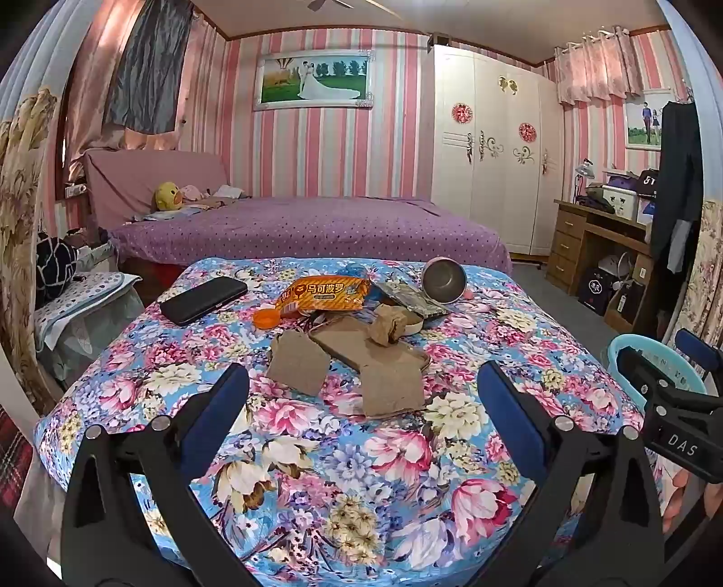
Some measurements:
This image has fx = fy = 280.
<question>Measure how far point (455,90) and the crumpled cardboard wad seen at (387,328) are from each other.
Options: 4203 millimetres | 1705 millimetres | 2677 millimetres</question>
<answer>2677 millimetres</answer>
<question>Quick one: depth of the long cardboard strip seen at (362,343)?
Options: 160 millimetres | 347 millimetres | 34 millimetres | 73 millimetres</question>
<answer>347 millimetres</answer>
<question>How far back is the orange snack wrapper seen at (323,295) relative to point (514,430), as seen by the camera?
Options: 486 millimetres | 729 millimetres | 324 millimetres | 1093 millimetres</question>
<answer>324 millimetres</answer>
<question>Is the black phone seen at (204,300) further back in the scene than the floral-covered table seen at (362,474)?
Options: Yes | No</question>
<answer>Yes</answer>
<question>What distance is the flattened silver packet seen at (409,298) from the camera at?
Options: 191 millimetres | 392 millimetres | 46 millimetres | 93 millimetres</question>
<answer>392 millimetres</answer>
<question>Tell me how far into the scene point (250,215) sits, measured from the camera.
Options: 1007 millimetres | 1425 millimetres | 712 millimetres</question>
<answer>1425 millimetres</answer>
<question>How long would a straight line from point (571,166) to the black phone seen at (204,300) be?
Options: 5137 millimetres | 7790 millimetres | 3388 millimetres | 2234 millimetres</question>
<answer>3388 millimetres</answer>
